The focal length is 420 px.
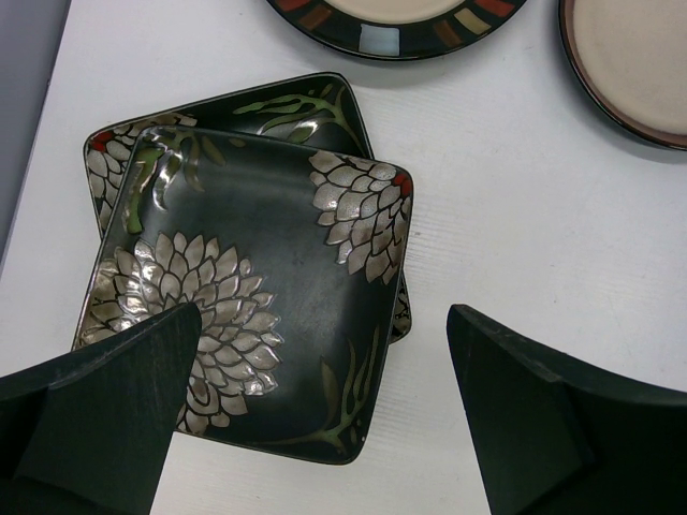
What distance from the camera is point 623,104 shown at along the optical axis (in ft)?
0.991

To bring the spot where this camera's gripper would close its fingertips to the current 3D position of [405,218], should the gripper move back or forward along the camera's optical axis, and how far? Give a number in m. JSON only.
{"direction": "forward", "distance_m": 0.112}

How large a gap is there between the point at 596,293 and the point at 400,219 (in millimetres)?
164

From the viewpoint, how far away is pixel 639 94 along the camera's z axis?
303 mm

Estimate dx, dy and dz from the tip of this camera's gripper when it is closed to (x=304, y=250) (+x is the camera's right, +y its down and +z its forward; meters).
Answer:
(-0.018, -0.026, 0.131)

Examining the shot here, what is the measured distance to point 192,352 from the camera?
144mm

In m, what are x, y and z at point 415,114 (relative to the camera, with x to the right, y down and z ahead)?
(0.057, -0.112, 0.312)

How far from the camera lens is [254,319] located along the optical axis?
275 millimetres

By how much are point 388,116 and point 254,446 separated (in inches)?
9.57

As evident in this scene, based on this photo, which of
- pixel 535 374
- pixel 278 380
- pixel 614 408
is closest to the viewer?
pixel 614 408

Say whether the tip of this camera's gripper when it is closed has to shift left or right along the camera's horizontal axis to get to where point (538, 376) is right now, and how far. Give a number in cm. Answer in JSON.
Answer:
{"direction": "right", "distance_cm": 4.5}

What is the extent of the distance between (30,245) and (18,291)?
3.5 centimetres

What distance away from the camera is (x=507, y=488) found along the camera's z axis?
9.9 cm

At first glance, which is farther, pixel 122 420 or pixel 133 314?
pixel 133 314

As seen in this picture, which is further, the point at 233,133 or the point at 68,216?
the point at 68,216

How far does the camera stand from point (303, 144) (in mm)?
295

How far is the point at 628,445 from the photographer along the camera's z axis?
0.190ft

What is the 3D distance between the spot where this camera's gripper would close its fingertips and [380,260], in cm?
12.4

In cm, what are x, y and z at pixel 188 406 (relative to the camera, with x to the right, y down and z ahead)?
(-9.4, 8.8, 25.9)

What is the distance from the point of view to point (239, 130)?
29.5 centimetres

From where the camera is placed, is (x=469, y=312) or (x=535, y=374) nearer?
(x=535, y=374)

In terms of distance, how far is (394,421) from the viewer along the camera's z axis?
301 millimetres

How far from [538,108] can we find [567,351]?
0.594 ft

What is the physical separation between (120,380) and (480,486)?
0.942 feet

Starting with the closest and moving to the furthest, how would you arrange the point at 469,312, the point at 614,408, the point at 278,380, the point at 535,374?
the point at 614,408
the point at 535,374
the point at 469,312
the point at 278,380

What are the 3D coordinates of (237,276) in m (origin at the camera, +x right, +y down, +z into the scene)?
(-0.068, 0.008, 0.280)

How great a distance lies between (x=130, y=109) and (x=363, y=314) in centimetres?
23.2
